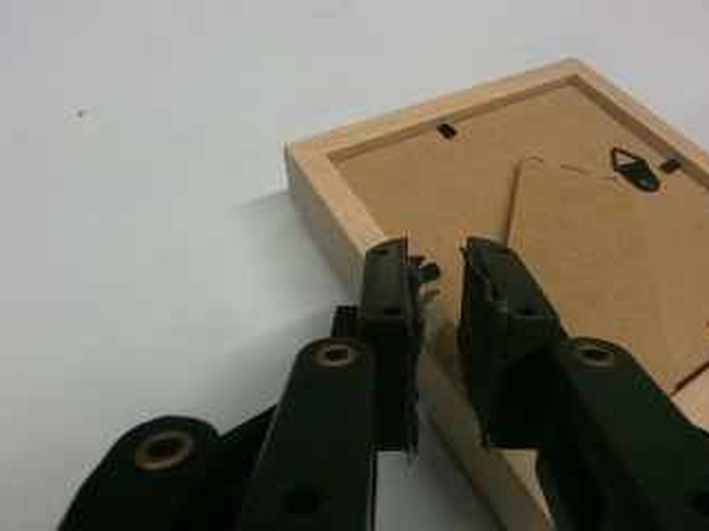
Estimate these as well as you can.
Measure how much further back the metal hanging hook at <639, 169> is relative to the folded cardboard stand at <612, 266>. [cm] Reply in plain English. The metal hanging hook at <639, 169> is 3.3 centimetres farther back.
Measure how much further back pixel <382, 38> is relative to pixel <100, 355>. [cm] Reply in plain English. Pixel <382, 38> is 10.3 centimetres farther back.
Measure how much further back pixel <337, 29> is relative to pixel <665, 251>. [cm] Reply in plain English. Pixel <337, 29> is 12.7 centimetres farther back.
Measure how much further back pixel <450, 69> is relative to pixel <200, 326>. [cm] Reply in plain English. Pixel <450, 69> is 8.2 centimetres farther back.
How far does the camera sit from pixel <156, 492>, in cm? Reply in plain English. It's about 5.3 centimetres away.
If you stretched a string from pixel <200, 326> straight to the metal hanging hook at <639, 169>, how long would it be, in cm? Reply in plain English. They're about 14.2 centimetres apart.
